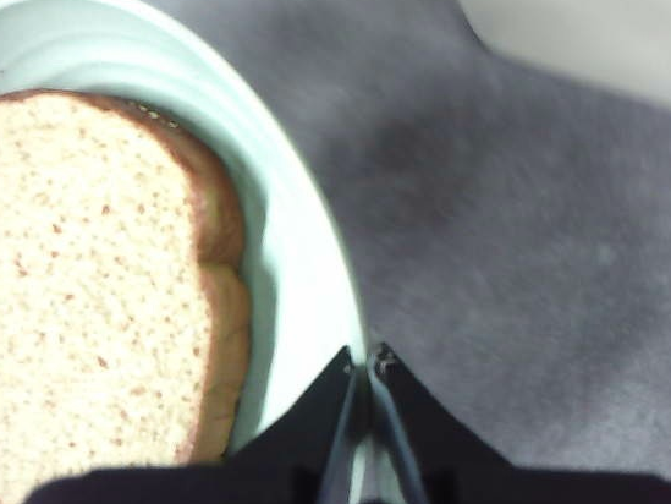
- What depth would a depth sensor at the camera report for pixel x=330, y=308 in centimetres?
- 14.4 cm
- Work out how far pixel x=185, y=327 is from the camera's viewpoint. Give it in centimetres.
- 16.1 cm
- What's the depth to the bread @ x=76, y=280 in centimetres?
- 17.5 cm
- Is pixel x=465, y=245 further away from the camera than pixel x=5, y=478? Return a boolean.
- True
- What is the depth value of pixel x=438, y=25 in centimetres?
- 31.0 cm
